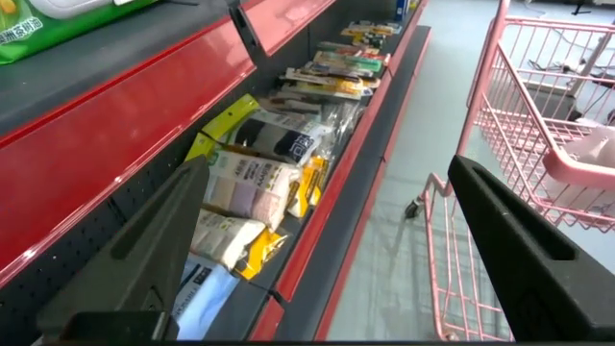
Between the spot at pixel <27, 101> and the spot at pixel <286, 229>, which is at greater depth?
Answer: the spot at pixel <286, 229>
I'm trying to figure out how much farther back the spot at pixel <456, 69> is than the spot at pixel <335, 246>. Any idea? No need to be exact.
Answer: 1034 millimetres
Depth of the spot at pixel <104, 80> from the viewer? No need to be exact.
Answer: 147 millimetres
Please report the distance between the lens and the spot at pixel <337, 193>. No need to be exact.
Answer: 697 millimetres
